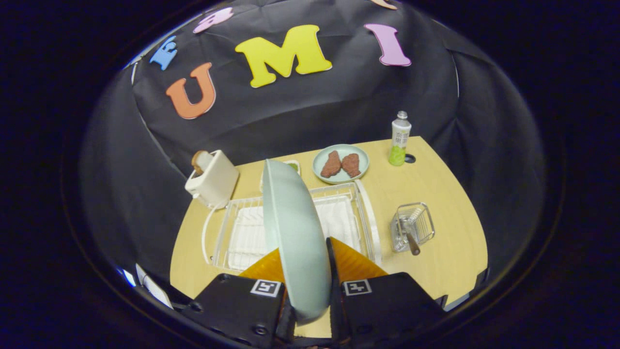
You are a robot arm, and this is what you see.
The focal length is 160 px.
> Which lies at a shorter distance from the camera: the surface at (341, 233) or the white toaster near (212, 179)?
The surface at (341, 233)
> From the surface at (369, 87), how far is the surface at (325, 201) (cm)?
Approximately 57.7 cm
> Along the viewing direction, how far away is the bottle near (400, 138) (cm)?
Approximately 41.9 cm
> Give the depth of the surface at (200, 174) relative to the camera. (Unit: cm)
Approximately 48.6 cm
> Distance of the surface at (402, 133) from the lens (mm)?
Approximately 400 mm
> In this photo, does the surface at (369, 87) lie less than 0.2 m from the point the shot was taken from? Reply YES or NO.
NO
